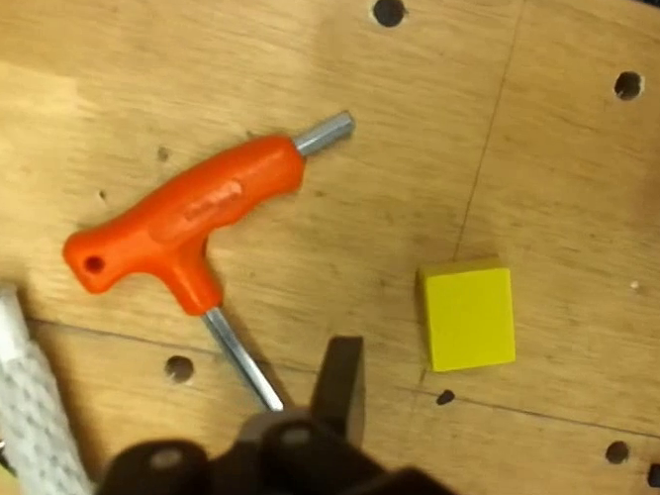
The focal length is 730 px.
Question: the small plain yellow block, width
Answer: roughly 0.027m

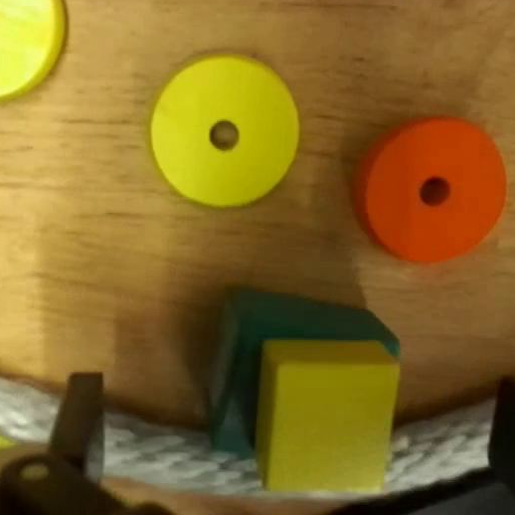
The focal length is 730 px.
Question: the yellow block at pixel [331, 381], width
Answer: roughly 0.031m

